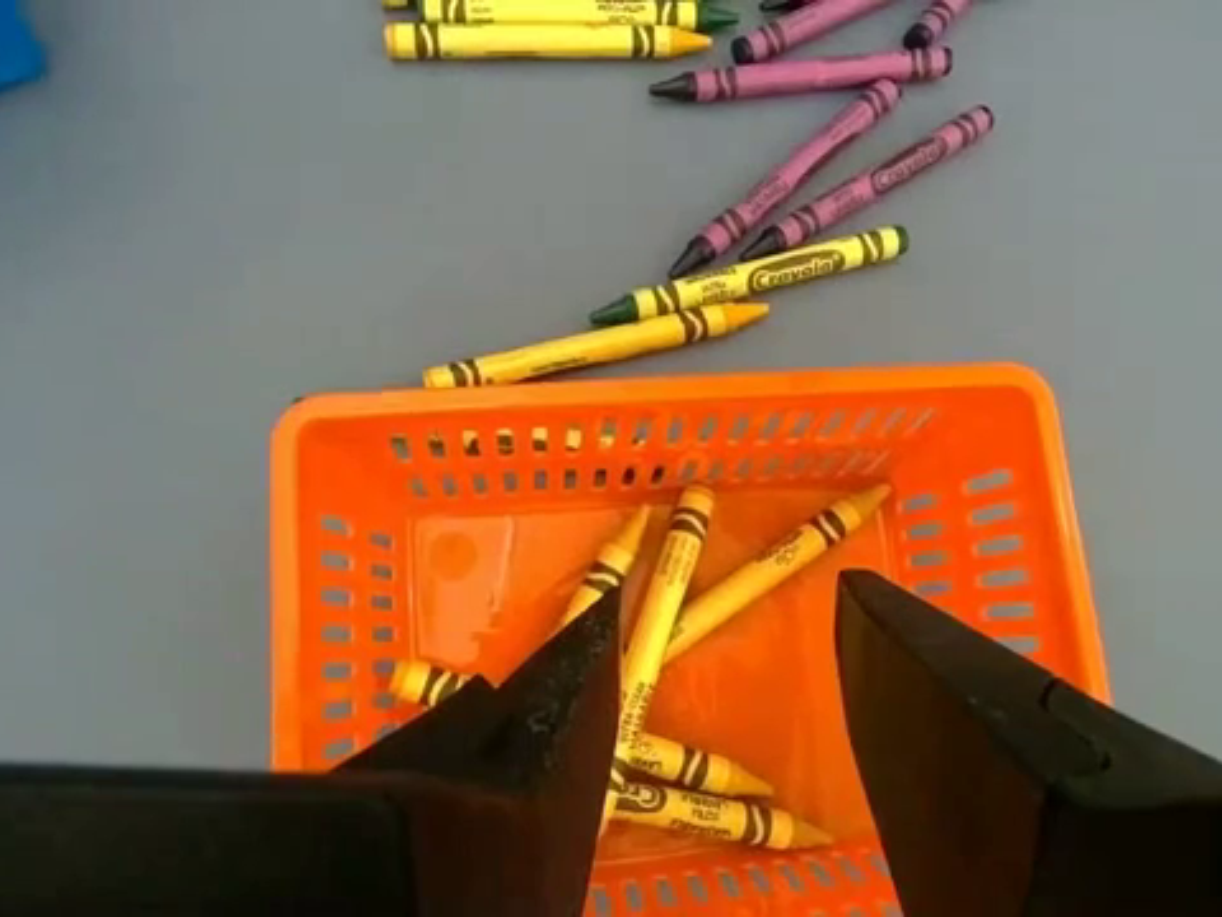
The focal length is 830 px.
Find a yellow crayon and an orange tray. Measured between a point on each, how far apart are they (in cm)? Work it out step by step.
Yellow crayon: at (607, 345), depth: about 21.1 cm
Orange tray: at (454, 495), depth: about 19.4 cm
Difference across the image: about 5.2 cm
Depth difference = 21.1 - 19.4 = 1.7 cm
Distance = sqrt(difference across the image^2 + depth difference^2) = sqrt(5.2^2 + 1.7^2) = 5.5 cm
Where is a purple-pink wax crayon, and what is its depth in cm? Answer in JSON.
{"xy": [968, 126], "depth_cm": 24.0}
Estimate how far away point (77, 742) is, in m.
0.18
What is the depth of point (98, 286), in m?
0.21
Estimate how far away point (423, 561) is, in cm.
20.1
